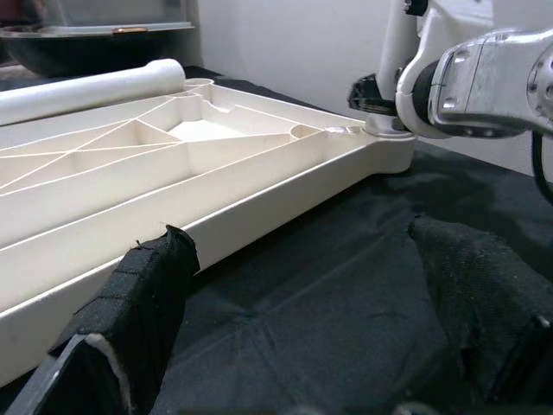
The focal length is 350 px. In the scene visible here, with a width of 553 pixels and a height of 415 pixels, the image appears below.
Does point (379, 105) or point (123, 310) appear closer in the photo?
point (123, 310)

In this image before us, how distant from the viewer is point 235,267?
0.224 m

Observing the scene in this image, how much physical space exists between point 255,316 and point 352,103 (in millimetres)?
243

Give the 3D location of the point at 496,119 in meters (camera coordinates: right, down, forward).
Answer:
(0.124, -0.051, 0.203)

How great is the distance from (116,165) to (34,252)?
0.392 feet

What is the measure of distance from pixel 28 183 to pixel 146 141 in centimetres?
12.6

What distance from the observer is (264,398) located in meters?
0.151

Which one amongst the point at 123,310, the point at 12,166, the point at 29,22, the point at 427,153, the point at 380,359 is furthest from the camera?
the point at 29,22

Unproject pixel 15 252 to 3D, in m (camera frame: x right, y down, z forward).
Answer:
(-0.132, 0.022, 0.172)

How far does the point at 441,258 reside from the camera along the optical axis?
8.8 cm

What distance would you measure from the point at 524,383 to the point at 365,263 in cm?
16.8

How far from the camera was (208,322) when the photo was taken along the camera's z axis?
187mm

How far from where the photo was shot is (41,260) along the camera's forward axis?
0.592ft

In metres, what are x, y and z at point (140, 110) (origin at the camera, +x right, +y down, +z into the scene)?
(-0.183, -0.127, 0.452)

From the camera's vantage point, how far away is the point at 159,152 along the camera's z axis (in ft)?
1.002

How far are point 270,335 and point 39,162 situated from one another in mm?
259

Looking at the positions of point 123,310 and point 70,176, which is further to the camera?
point 70,176

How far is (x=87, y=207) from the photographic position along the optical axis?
0.876 ft

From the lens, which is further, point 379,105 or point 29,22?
point 29,22

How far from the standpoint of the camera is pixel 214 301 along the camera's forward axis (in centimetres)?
20.0

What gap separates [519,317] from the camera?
62 mm

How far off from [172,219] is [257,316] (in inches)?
3.61

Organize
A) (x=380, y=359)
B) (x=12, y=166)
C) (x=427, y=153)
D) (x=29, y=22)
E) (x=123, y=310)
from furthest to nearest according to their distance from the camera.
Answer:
(x=29, y=22), (x=427, y=153), (x=12, y=166), (x=380, y=359), (x=123, y=310)
